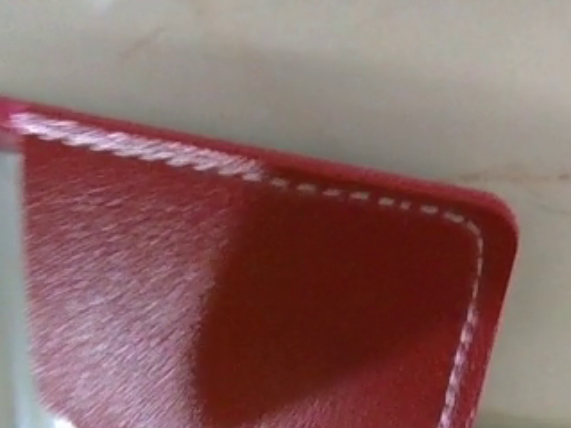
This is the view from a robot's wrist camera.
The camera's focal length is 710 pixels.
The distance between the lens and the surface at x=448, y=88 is 7.9cm.
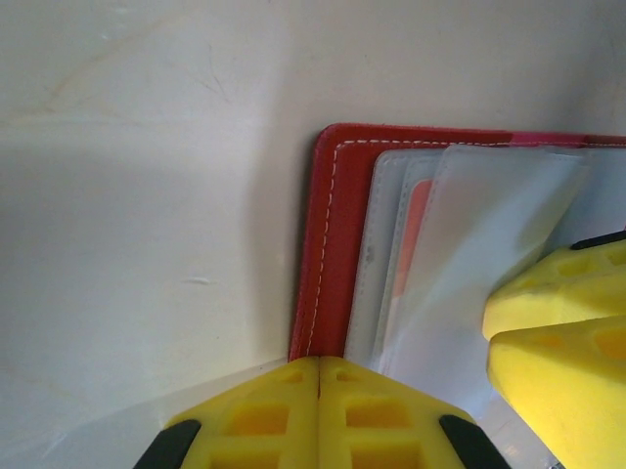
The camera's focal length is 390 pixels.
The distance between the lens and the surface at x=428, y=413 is 6.4cm.
